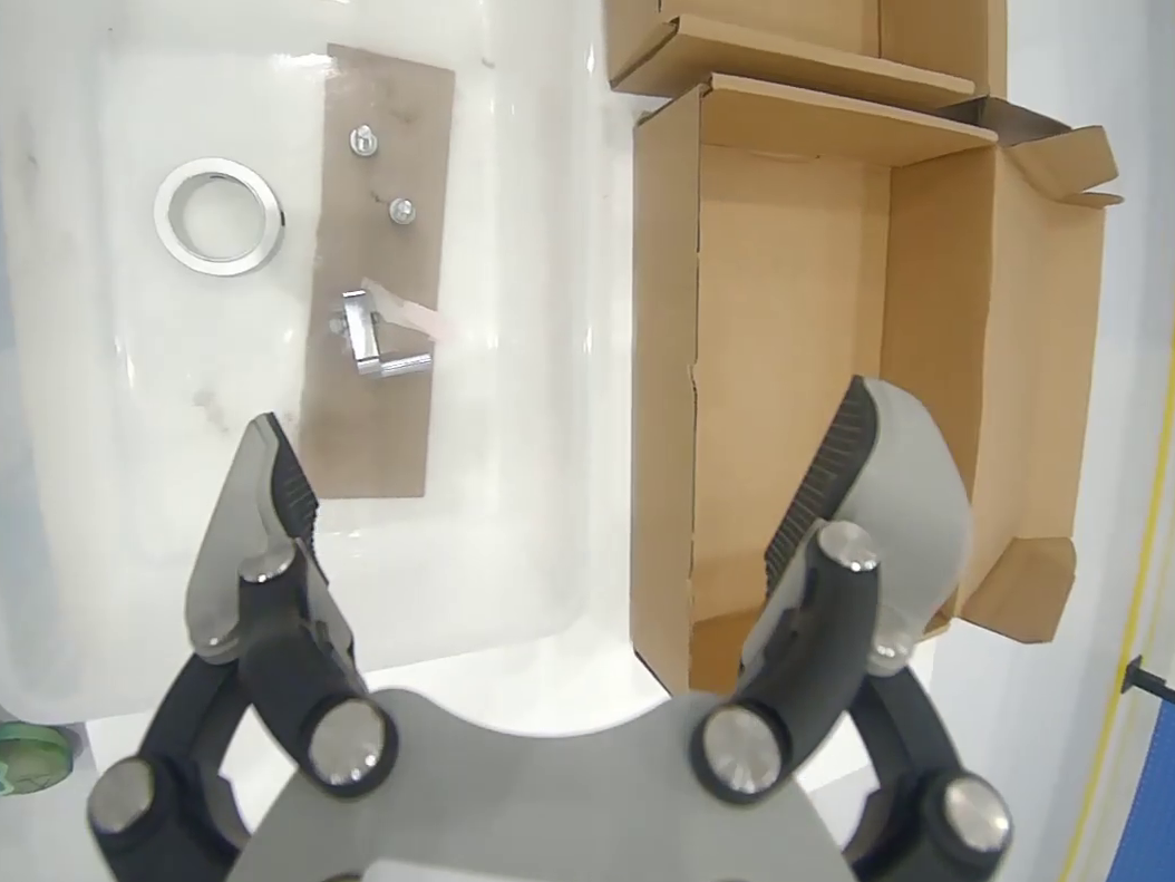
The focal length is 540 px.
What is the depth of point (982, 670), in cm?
174.5
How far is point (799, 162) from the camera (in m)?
0.334
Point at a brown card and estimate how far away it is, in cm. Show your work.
Pixel: (365, 430)
Edge pixels: (315, 270), (438, 280)
Size in pixels = √((438 - 315)² + (280 - 270)²) = 123 px
Real size ≈ 6.0 cm
Distance = focal length × real size / size in pixels = 540 × 6.0 / 123 = 26.3 cm
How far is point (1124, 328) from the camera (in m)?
1.821
